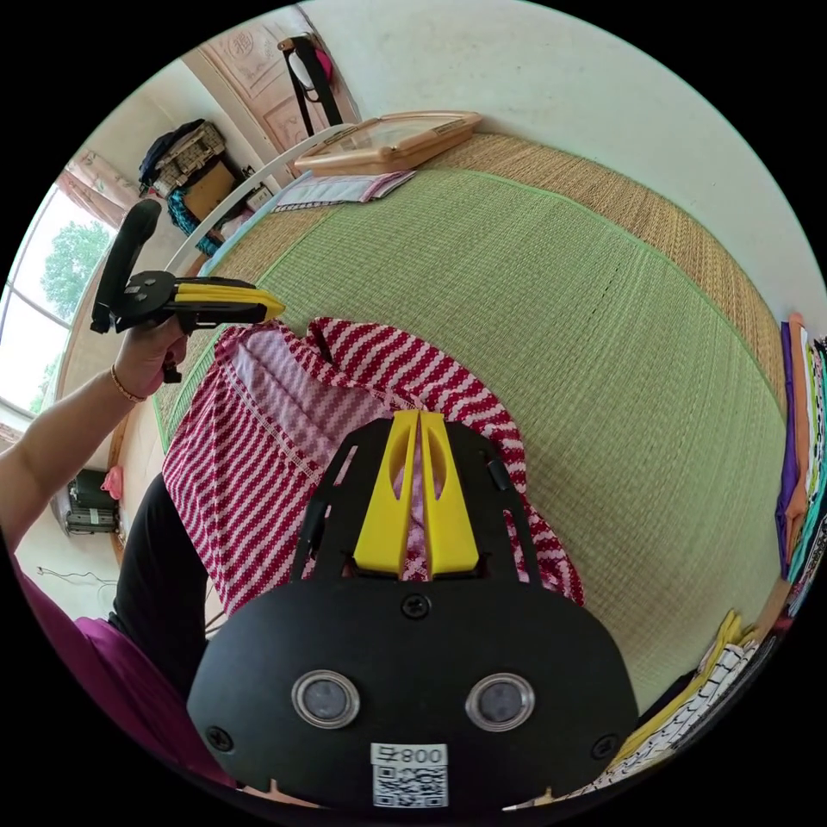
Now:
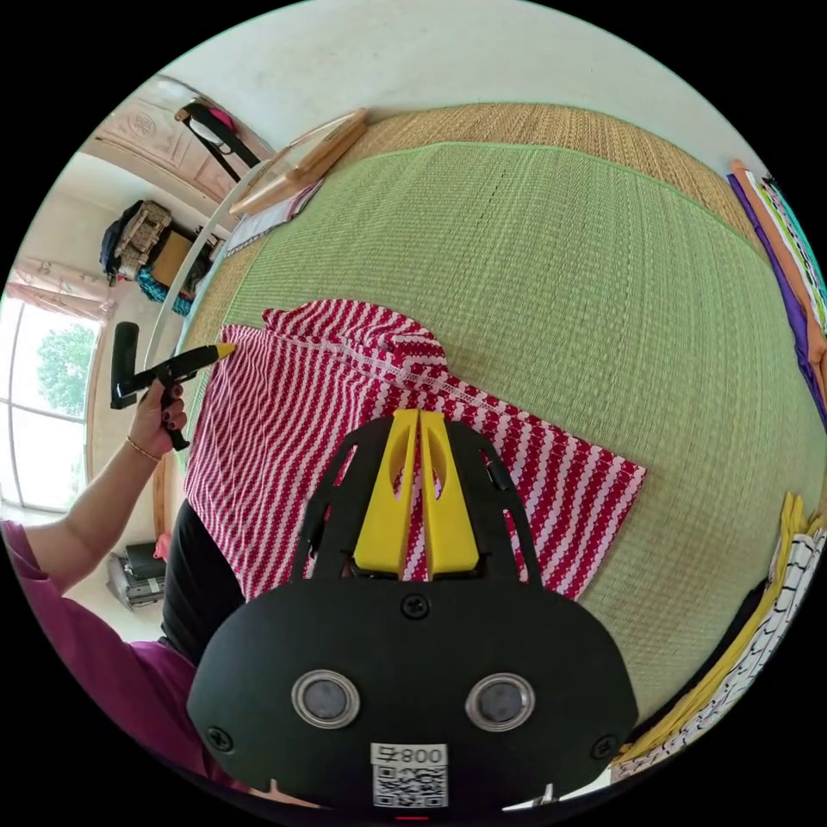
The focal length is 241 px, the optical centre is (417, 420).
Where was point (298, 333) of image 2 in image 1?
[362, 363]
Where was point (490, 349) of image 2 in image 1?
[572, 465]
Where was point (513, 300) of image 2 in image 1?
[603, 423]
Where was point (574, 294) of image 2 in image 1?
[647, 432]
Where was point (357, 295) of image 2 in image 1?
[445, 342]
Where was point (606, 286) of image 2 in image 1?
[671, 432]
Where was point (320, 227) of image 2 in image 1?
[405, 229]
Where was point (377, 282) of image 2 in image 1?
[474, 338]
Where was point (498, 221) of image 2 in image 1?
[607, 326]
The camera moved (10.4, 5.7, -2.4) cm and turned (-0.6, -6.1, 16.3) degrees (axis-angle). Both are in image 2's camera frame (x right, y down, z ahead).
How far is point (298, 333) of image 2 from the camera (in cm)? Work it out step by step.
In image 1: (362, 363)
Lens distortion: too large to triangulate
Depth by eye ≈ 26.4 cm
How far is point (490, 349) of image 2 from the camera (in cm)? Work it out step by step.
In image 1: (572, 465)
Lens distortion: too large to triangulate
Depth by eye ≈ 20.0 cm
